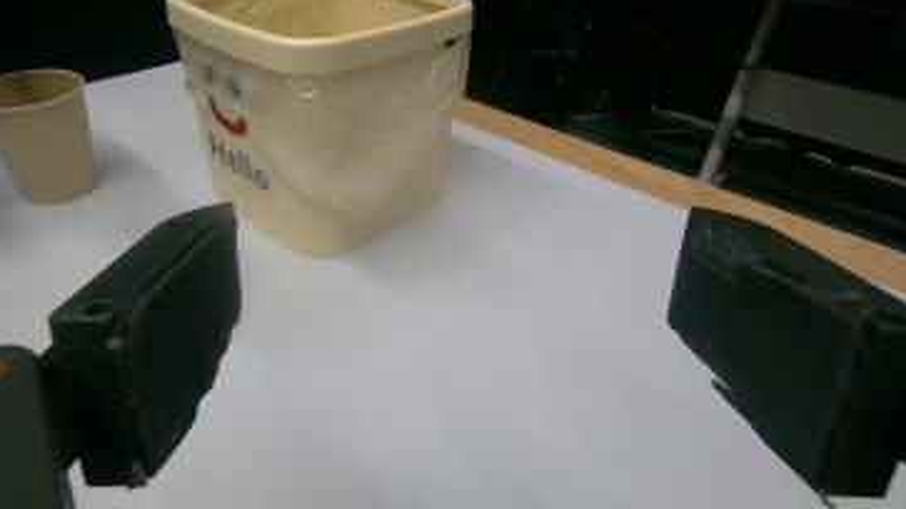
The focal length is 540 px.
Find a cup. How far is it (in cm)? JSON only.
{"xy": [33, 135], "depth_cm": 36.6}
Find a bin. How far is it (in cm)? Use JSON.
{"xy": [323, 198], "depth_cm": 33.2}
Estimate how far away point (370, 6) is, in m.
0.43
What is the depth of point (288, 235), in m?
0.36
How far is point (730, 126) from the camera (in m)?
1.59
